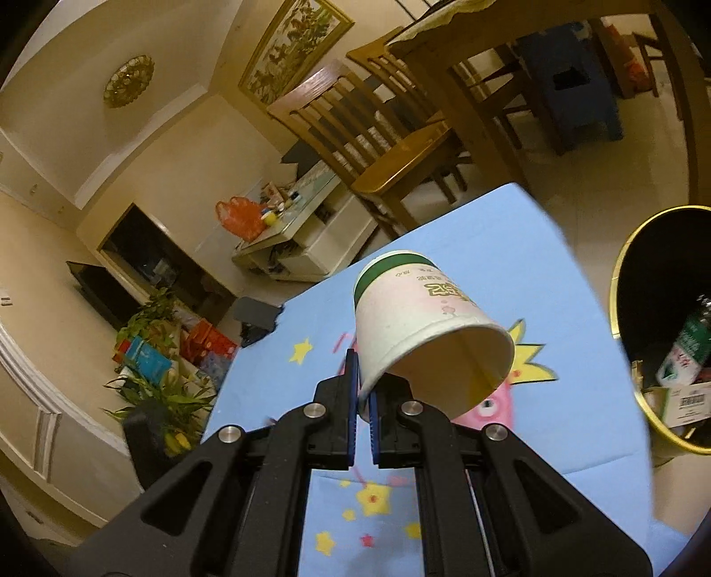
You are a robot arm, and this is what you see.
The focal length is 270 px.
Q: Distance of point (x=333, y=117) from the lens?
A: 99 centimetres
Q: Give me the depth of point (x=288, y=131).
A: 304 centimetres
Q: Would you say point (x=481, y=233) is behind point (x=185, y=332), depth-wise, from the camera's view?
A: no
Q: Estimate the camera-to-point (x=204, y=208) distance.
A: 298 centimetres
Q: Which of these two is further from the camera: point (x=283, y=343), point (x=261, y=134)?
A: point (x=261, y=134)
